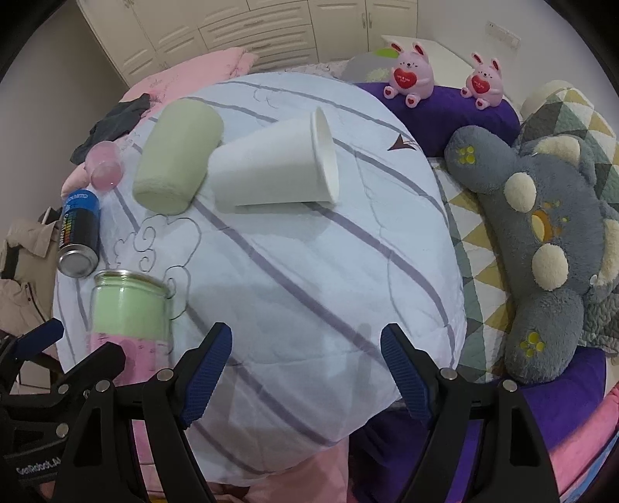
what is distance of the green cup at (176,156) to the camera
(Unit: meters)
The camera is 0.170 m from the green cup at (176,156).
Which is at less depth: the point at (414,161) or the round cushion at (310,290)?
The round cushion at (310,290) is nearer.
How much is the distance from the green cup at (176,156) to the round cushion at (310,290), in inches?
That's roughly 6.3 in.
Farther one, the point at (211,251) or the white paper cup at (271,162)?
The point at (211,251), I'd say.
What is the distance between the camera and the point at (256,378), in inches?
Roughly 5.6 in from the viewpoint.
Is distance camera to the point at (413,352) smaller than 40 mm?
No.
